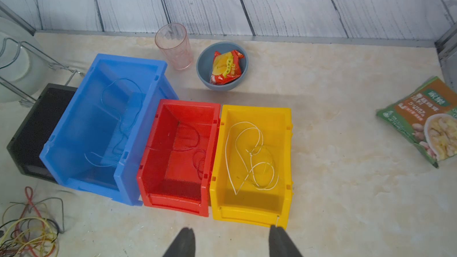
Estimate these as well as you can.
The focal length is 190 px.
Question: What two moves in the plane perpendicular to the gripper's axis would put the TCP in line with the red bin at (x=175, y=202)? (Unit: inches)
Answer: 3.9 inches left, 6.9 inches down.

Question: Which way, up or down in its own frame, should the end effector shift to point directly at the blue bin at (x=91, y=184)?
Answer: Down.

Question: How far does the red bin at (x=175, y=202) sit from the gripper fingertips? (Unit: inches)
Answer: 10.4 inches.

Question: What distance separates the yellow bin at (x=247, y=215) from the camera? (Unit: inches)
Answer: 12.2 inches.

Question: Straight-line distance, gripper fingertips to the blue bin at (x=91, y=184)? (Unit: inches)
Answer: 14.0 inches.

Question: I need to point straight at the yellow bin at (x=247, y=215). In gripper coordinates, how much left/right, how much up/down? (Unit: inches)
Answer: 0.9 inches right, 6.9 inches down.

